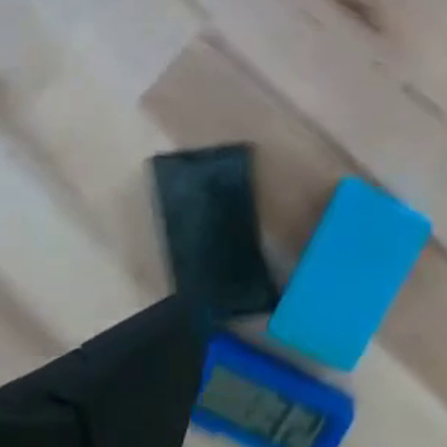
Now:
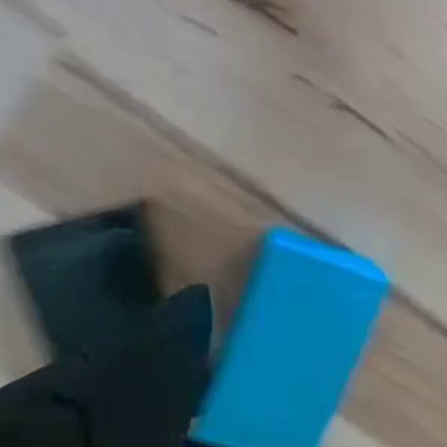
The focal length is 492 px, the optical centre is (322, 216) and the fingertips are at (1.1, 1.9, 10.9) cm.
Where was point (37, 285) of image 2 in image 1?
[166, 197]
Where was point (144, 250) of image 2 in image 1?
[246, 181]
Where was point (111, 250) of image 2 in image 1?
[224, 174]
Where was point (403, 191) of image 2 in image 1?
out of view
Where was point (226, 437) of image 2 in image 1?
[290, 337]
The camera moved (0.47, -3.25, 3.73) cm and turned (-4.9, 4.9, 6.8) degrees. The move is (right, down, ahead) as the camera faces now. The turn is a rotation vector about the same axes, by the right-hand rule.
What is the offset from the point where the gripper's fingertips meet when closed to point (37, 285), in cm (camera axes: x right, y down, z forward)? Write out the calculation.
In image 1: (166, 197)
Lens distortion: small
Corrected for the turn = (166, 197) rotated by (4.9, -4.9, -6.8) degrees = (114, 175)
Disparity in y = 175 − 285 = -110 px
Pixels from centre = 175 − 216 = -41 px
Depth = (focal length × move down − pixels from centre × move ahead) / disparity = (492 × (-3.25) − (-41) × 3.73) / (-110) = (-1599 − (-152.93)) / (-110) = -1446.07 / (-110) = 13.1 cm
Right of the camera ≈ -7.7 cm
Down from the camera ≈ 1.9 cm
From the fingertips = (right, down, depth) − fingertips = (-7.7, 1.9, 13.1) − (1.1, 1.9, 10.9) = (-8.8, 0.0, 2.2) cm
Between the fingers? no
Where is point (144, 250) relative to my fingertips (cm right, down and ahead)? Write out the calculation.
In image 1: (246, 181)
Lens distortion: small
Corrected for the turn = (246, 181) rotated by (4.9, -4.9, -6.8) degrees = (195, 150)
Disparity in y = 150 − 250 = -100 px
Pixels from centre = 150 − 216 = -66 px
Depth = (focal length × move down − pixels from centre × move ahead) / disparity = (492 × (-3.25) − (-66) × 3.73) / (-100) = (-1599 − (-246.18)) / (-100) = -1352.82 / (-100) = 13.5 cm
Right of the camera = (x − centre x) × depth / focal length = (144 − 322) × 13.5 / 492 = -4.9 cm
Down from the camera = (y − centre y) × depth / focal length = (250 − 216) × 13.5 / 492 = 0.9 cm
From the fingertips = (right, down, depth) − fingertips = (-4.9, 0.9, 13.5) − (1.1, 1.9, 10.9) = (-6.0, -1.0, 2.6) cm
Between the fingers? no
